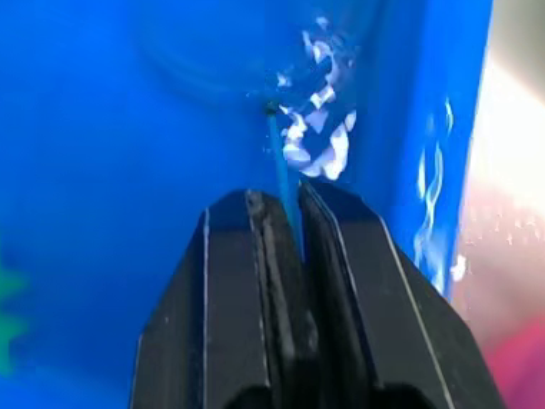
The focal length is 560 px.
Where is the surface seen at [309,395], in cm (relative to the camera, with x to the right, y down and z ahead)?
(0.4, 2.1, 6.4)

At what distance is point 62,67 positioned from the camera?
166 millimetres

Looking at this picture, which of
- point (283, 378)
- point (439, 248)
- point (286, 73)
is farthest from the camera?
point (286, 73)

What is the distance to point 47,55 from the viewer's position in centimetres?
16.6

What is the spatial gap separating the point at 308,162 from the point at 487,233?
2.26 inches

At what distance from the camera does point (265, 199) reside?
0.271 feet

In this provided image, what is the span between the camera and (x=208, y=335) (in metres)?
0.060

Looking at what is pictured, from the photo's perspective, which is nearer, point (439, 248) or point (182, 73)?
point (439, 248)

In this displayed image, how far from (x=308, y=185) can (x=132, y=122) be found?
3.67 inches

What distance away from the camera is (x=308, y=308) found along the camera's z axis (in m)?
0.068

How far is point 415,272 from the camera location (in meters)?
0.069

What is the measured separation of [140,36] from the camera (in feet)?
0.542

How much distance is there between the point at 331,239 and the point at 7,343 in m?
0.102

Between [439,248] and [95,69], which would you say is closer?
[439,248]

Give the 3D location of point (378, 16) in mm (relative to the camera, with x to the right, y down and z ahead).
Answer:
(30, -54, 161)

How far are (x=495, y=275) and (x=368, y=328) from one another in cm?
11.9

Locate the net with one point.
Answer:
(256, 32)

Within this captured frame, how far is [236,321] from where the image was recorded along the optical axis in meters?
0.062
